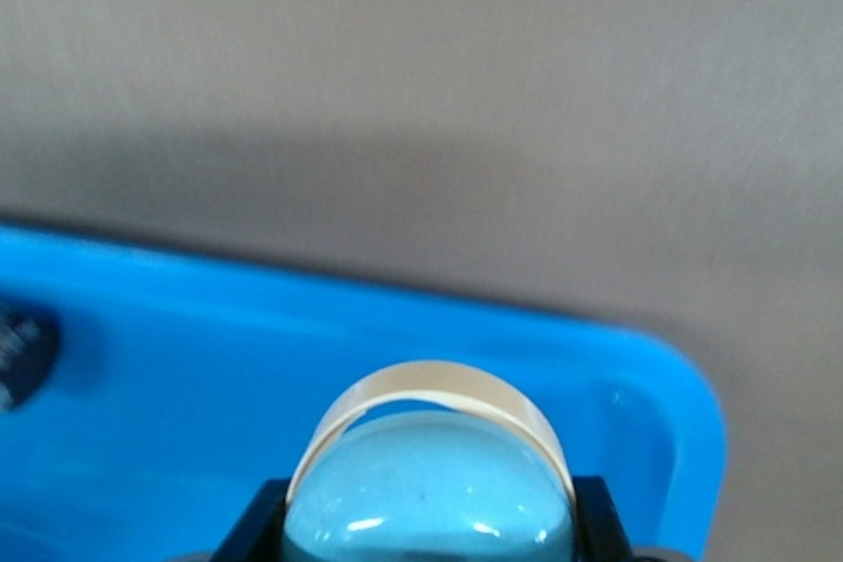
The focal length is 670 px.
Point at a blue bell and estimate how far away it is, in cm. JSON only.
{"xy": [429, 528], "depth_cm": 10.8}
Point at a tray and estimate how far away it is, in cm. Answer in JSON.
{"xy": [680, 433], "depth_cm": 18.0}
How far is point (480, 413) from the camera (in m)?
0.125
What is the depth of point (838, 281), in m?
0.204
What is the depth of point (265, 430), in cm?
21.7
